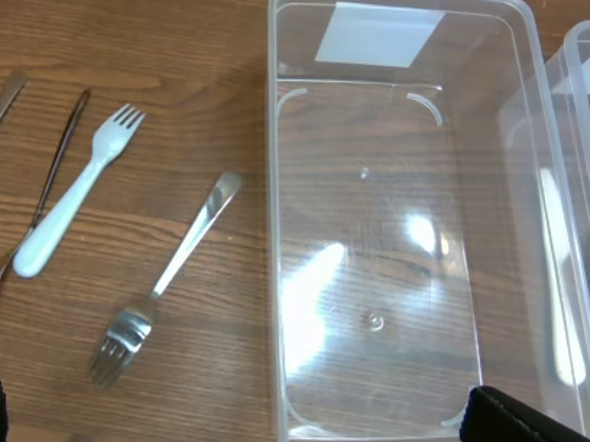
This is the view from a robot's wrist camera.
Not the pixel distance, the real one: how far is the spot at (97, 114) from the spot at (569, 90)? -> around 34.4 cm
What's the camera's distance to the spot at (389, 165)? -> around 40.7 cm
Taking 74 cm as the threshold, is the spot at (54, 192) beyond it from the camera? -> no
